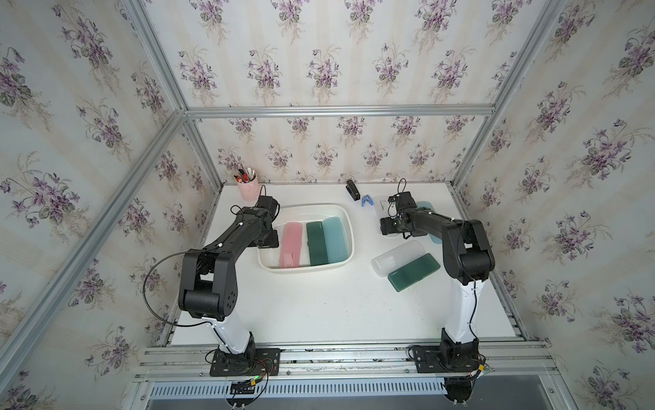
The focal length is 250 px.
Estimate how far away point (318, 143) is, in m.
1.11
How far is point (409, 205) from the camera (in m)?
0.86
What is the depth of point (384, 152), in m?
1.15
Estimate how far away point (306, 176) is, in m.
1.24
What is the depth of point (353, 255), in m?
0.89
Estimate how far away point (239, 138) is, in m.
1.07
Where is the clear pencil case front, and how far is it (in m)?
(383, 264), 0.942 m
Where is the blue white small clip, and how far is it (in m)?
(367, 197), 1.156 m
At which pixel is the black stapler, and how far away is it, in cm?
(350, 186), 117.0 cm
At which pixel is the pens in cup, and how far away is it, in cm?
(242, 176), 108.3 cm
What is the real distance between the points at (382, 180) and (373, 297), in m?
0.61
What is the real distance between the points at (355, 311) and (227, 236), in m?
0.52
